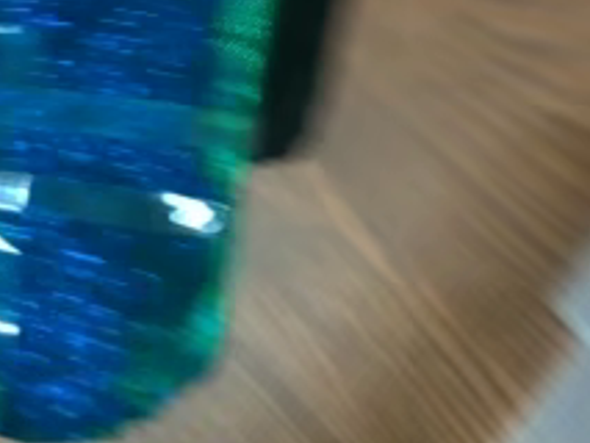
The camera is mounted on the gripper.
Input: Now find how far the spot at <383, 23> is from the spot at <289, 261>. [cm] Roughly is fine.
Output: About 10 cm.
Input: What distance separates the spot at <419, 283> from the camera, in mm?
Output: About 395 mm.
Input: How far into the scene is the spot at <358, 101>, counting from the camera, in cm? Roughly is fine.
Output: About 38 cm.
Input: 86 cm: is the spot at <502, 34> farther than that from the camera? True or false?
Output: False.
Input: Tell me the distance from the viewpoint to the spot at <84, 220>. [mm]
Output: About 296 mm.
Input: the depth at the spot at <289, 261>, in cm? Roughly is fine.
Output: About 37 cm.
